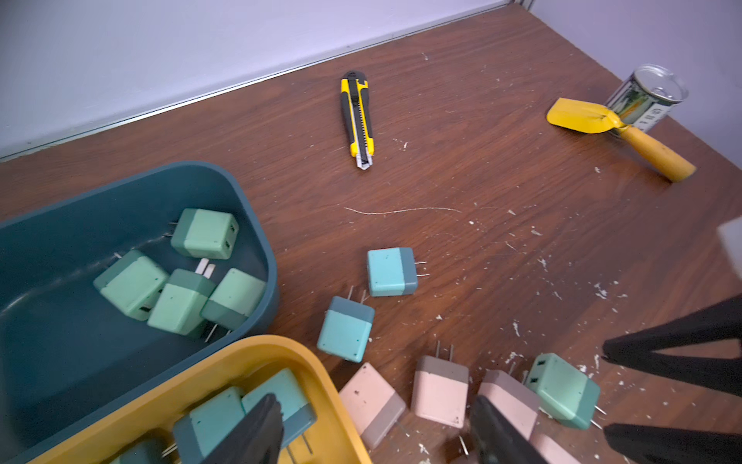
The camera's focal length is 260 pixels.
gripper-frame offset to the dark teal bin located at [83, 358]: 24.4 cm left, 8.6 cm down, 9.6 cm forward
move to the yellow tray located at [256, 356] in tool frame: 8.5 cm left, 6.4 cm down, 7.7 cm forward
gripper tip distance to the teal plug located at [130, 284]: 24.2 cm
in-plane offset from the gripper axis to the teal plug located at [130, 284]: 20.5 cm left, 3.4 cm down
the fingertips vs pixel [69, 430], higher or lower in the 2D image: higher
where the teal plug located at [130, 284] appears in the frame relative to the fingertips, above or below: above
